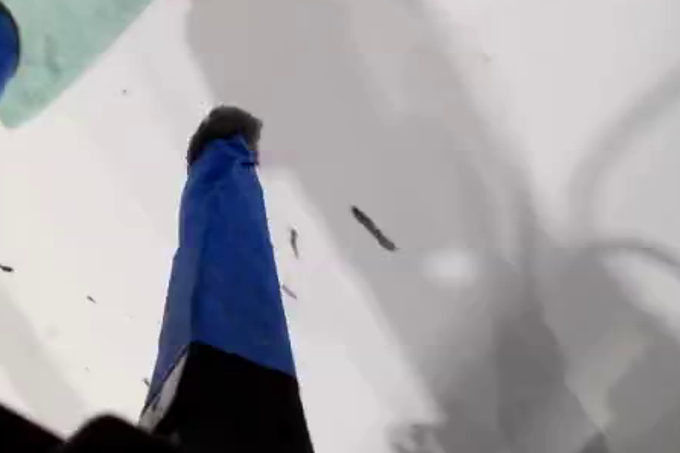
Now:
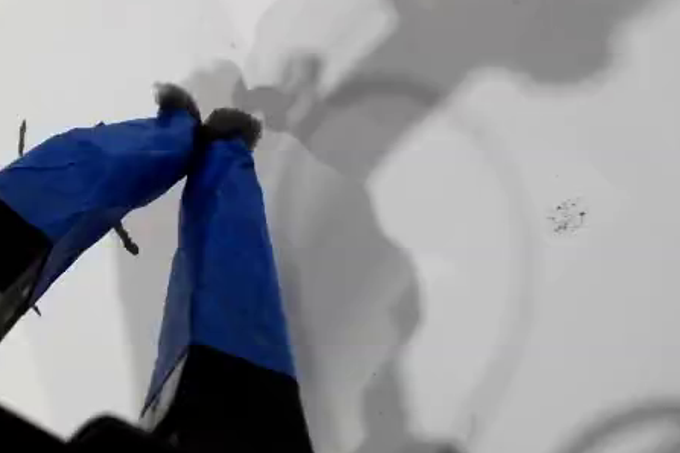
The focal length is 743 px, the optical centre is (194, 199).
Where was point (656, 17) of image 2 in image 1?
out of view
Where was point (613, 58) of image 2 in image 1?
out of view
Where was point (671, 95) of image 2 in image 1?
out of view
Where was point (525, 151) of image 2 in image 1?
out of view
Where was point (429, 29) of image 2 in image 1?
out of view
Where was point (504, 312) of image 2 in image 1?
out of view
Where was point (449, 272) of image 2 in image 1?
out of view
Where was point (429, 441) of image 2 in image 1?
out of view
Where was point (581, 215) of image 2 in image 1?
out of view
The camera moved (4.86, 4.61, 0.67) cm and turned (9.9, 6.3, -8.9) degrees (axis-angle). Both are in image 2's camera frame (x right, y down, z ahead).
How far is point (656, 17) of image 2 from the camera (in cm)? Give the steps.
Same point in image 1: out of view, so can't triangulate
Depth by eye ≈ 16.0 cm
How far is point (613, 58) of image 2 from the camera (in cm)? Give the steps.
Same point in image 1: out of view, so can't triangulate
Depth by eye ≈ 16.4 cm
